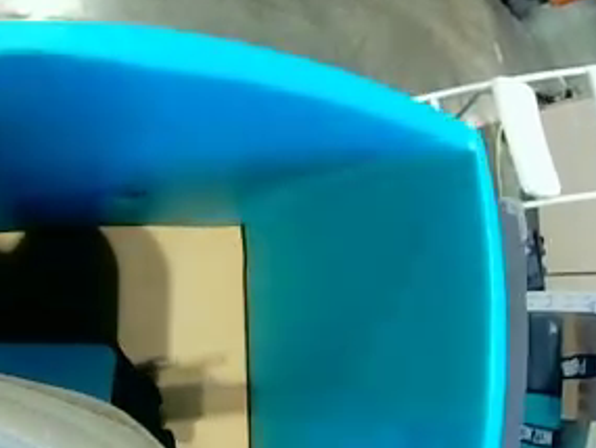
Prompt: Distance of the box wall near column 377, row 344 from camera < 0.06 m?
Options: Yes | No
Response: No

Prompt: Point column 406, row 11 is how far from the camera?
Options: 1.794 m | 4.647 m | 2.887 m
Response: 1.794 m

Prompt: I'm trying to figure out how much farther back point column 254, row 298 is than point column 410, row 292. Any idea?
Options: 0.078 m | 0.155 m
Response: 0.078 m

Prompt: point column 371, row 47 or point column 312, row 128 nearer to camera
Options: point column 371, row 47 | point column 312, row 128
Response: point column 312, row 128

Prompt: Find the distance between point column 360, row 28 and the camera.
Options: 3.337 m | 0.734 m | 7.117 m | 1.565 m
Response: 1.565 m

